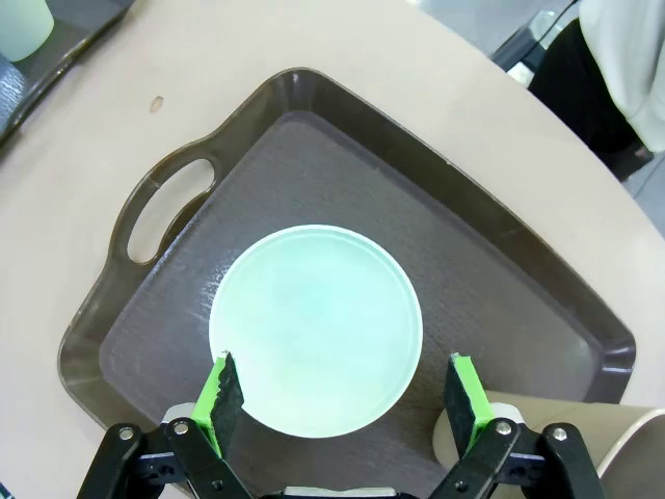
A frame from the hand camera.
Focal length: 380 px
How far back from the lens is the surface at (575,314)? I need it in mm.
270 mm
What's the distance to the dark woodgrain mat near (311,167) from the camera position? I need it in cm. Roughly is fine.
26 cm
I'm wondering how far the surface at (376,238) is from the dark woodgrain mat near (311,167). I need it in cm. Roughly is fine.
7 cm
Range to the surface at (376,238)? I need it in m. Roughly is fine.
0.26 m
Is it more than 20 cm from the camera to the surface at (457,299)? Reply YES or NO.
YES
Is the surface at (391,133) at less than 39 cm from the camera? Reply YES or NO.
YES
